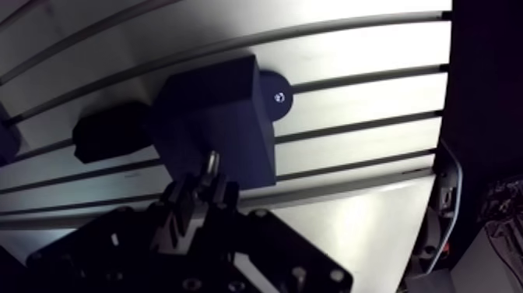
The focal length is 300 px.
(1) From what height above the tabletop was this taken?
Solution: around 22.3 cm
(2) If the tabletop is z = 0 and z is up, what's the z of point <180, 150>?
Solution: around 7.1 cm
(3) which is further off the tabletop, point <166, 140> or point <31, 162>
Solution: point <166, 140>
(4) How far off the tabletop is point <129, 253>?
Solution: around 17.4 cm
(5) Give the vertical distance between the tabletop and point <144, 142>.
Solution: around 1.7 cm
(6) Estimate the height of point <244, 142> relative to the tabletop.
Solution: around 7.0 cm
